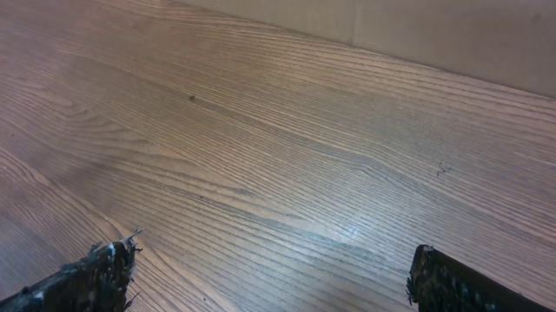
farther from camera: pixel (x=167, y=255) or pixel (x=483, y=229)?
Pixel (x=167, y=255).

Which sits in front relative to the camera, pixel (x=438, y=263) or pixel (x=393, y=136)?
Pixel (x=438, y=263).

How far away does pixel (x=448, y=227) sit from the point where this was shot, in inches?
About 11.9 inches.

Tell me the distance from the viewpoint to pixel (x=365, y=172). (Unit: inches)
About 13.5 inches.

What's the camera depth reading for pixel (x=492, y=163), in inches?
About 12.5 inches.

